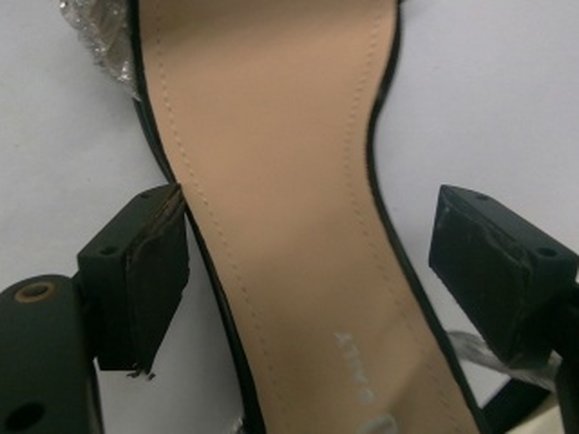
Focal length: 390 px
Tell me the distance from the viewpoint to the surface at (143, 304). Reply in plain English. I'd say 7.5 centimeters.
does the surface at (163, 241) exceed 10 centimeters in distance from the camera
(Y/N) N
What depth would a depth sensor at the camera report for the surface at (140, 187)? Reply in plain English. Estimated at 12.3 centimeters.
Looking at this photo, what's the depth of the surface at (310, 320)? Reply in plain English. The camera is 9.2 centimeters from the surface at (310, 320).
whats closer to the camera the surface at (281, 311) or the surface at (172, 371)
Reply in plain English. The surface at (281, 311) is nearer.
How far is the surface at (266, 328) away from the surface at (310, 320)? Reply in plain English. That's roughly 1.0 centimeters.
